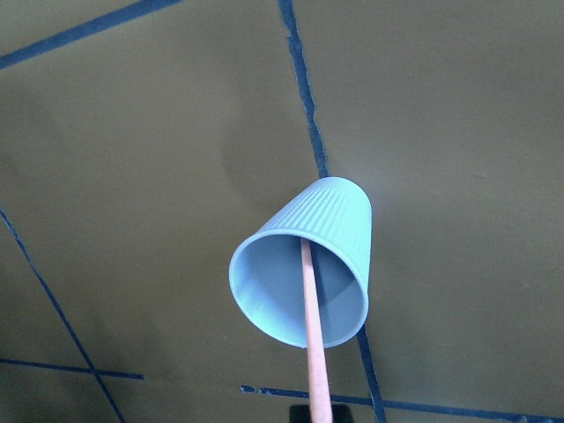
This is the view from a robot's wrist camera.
**The surface at column 431, row 48 and the surface at column 189, row 277: which of them is farther from the lens?**
The surface at column 189, row 277.

**How far is the surface at column 461, row 166 from me, looking through this camera? [millimetres]**
272 mm.

**Give an estimate of the distance between the surface at column 501, row 83 and the chopstick near column 310, row 327. [millimetres]**
185 mm.

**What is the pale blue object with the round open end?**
It looks like a cup.

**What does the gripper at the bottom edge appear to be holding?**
A thin pink stick

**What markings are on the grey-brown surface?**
There are dark blue lines running across it in different directions.

